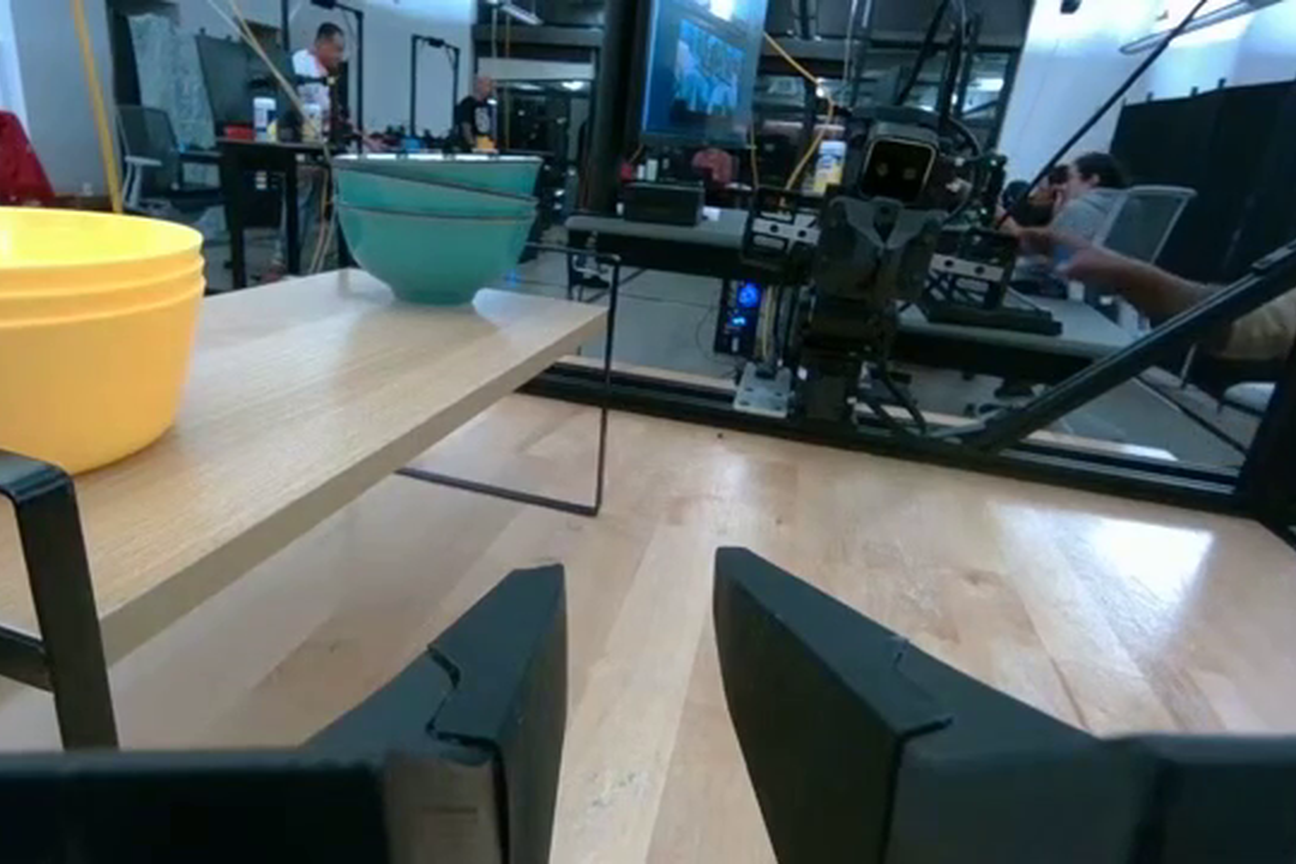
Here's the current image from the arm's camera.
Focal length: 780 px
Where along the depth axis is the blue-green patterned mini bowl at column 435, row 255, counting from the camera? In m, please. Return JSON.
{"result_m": 0.437}
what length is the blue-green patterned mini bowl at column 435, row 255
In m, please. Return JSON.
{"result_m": 0.097}
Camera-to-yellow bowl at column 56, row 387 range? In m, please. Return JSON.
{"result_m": 0.202}
